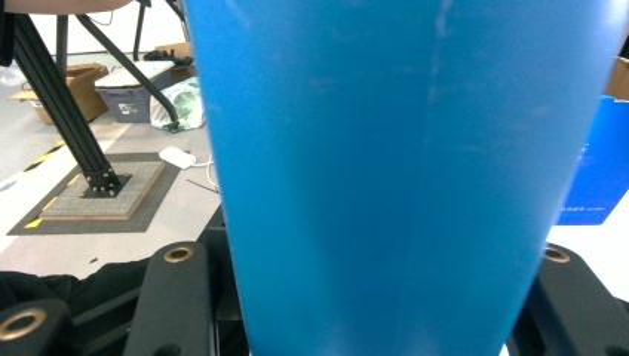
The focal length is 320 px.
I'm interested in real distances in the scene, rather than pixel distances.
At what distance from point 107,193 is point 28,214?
36.2 centimetres

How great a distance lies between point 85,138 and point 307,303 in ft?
5.706

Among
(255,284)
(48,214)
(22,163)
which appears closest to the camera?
(255,284)

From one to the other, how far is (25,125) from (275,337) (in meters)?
3.401

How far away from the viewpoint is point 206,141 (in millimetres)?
2091

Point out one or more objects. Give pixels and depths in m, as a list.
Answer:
- blue wall (384,184): 0.049 m

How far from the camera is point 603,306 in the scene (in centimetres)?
6.3

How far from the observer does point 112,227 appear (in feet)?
4.768

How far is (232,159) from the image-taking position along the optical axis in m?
0.050

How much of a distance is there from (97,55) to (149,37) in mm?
671

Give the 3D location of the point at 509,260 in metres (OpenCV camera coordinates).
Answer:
(0.034, 0.014, 0.056)

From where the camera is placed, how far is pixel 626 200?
0.404 meters

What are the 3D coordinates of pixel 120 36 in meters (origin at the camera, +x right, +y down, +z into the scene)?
(-1.872, -1.369, 3.103)

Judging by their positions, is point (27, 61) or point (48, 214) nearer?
point (27, 61)

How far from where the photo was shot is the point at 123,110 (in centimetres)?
242.1

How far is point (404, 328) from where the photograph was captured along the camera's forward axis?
0.208 feet

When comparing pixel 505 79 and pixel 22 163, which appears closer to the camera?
pixel 505 79

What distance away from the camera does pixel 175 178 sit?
173.8cm
